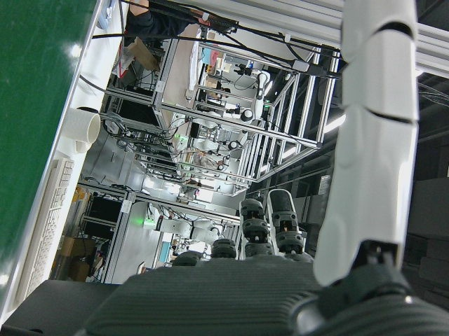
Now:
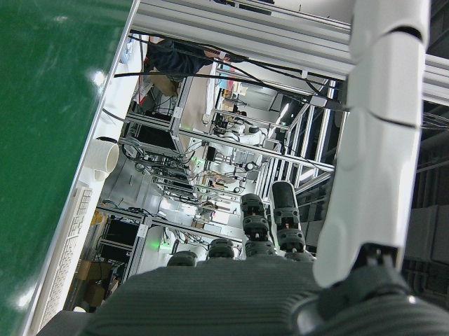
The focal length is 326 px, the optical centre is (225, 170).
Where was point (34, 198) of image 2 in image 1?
[16, 146]
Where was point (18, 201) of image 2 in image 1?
[0, 146]
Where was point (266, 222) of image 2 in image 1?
moved
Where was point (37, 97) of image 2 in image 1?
[16, 38]
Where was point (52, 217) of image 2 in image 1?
[35, 169]
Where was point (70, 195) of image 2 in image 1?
[53, 149]
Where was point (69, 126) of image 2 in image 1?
[49, 75]
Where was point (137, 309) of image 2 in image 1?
on the gripper
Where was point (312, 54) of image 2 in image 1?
[295, 17]
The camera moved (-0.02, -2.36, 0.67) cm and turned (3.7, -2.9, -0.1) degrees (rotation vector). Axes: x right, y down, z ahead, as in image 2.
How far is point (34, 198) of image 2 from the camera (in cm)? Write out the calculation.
In image 1: (16, 146)
Lens distortion: small
With the camera's turn undone = (16, 146) rotated by (-3.7, 2.9, 0.1) degrees = (39, 167)
Parallax in y = 167 − 198 = -31 px
Pixels from centre = 167 − 170 = -3 px
Depth = (focal length × move down − pixels from centre × move ahead) / parallax = (326 × (-2.36) − (-3) × 0.67) / (-31) = (-769.36 − (-2.01)) / (-31) = -767.35 / (-31) = 24.8 cm
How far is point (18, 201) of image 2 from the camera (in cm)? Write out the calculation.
In image 1: (0, 146)
Lens distortion: small
With the camera's turn undone = (0, 146) rotated by (-3.7, 2.9, 0.1) degrees = (24, 167)
Parallax in y = 167 − 201 = -34 px
Pixels from centre = 167 − 170 = -3 px
Depth = (focal length × move down − pixels from centre × move ahead) / parallax = (326 × (-2.36) − (-3) × 0.67) / (-34) = (-769.36 − (-2.01)) / (-34) = -767.35 / (-34) = 22.6 cm
